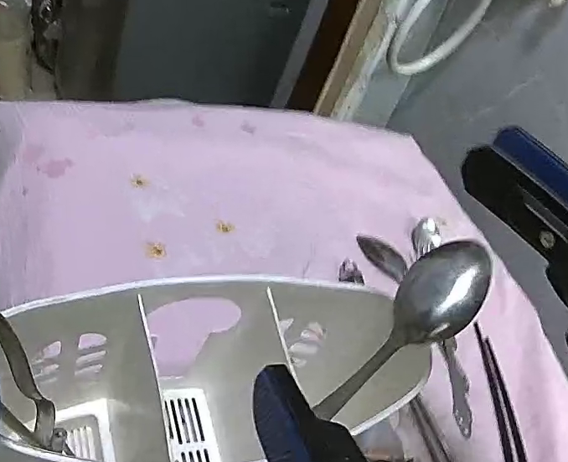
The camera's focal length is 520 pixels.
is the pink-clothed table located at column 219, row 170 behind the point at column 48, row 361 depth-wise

yes

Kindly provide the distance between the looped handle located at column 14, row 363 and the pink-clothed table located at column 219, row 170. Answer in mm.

I'd say 308 mm.

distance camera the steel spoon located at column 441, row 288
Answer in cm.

21.8 cm from the camera.

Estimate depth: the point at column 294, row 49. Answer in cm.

It's roughly 132.2 cm from the lens.

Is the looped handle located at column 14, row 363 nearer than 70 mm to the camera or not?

no

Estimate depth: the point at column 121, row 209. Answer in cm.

35.7 cm from the camera.

